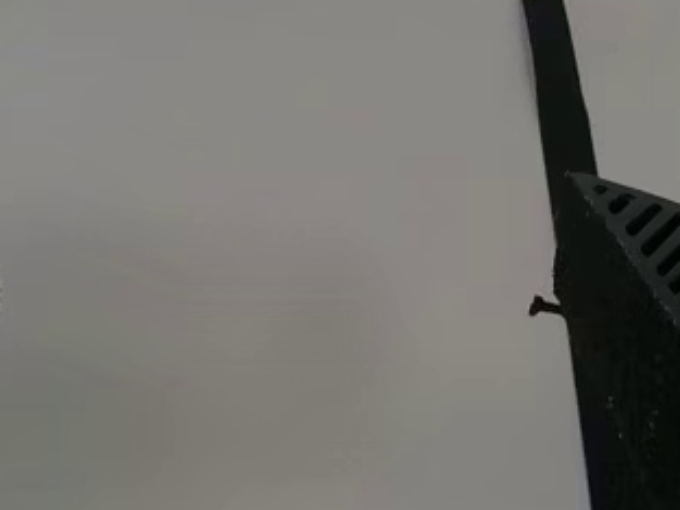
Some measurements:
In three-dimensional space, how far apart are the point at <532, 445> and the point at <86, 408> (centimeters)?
That's roughly 16.5 centimeters.
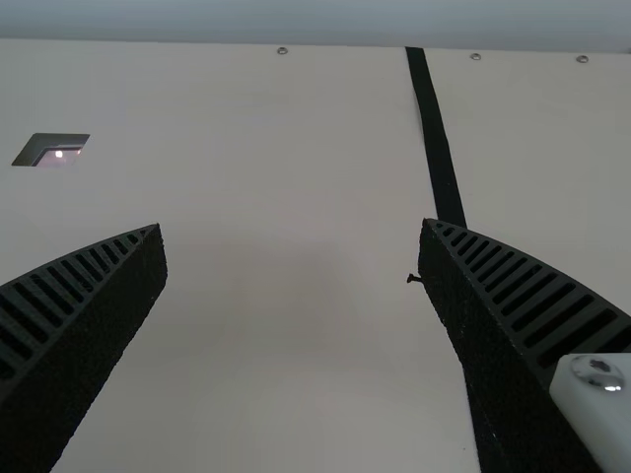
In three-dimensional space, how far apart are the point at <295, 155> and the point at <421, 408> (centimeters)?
That's roughly 25.5 centimeters.
